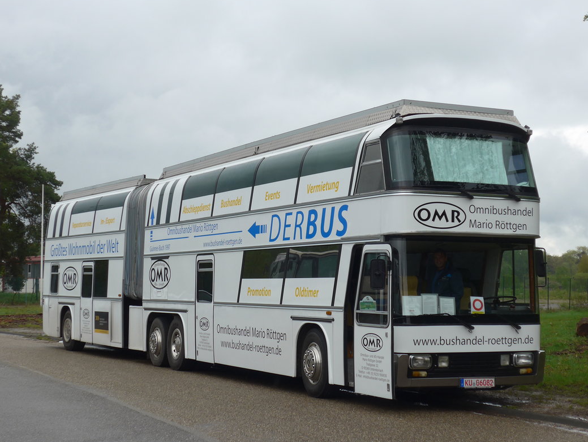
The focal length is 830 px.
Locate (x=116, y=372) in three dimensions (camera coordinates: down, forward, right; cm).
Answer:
(292, 1607, -341)

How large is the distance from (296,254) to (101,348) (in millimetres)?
13134

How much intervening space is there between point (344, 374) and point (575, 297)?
30.8 meters

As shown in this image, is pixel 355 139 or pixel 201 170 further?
pixel 201 170

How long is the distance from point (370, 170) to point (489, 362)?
9.89 feet

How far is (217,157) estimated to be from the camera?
16.9 meters

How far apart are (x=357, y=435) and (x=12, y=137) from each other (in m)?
63.6

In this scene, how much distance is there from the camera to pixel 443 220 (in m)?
10.8

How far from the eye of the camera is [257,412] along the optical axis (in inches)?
425

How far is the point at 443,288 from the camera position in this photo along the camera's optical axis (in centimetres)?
1084

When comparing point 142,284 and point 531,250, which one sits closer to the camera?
point 531,250

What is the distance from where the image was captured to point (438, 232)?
1077cm

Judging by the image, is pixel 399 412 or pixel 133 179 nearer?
pixel 399 412

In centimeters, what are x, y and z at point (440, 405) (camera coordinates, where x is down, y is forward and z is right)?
(258, 1166, 205)

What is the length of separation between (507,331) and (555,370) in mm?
4391

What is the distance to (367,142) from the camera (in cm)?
1164

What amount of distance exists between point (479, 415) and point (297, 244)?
3956mm

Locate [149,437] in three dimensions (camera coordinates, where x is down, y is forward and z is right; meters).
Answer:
(2.27, 8.72, -1.51)

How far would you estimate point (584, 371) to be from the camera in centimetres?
1447

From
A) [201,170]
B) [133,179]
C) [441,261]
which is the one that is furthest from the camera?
[133,179]

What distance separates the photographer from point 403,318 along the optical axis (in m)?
10.6

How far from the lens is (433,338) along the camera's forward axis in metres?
10.6

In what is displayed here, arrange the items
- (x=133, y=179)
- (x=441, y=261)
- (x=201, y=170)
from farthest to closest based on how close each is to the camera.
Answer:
1. (x=133, y=179)
2. (x=201, y=170)
3. (x=441, y=261)
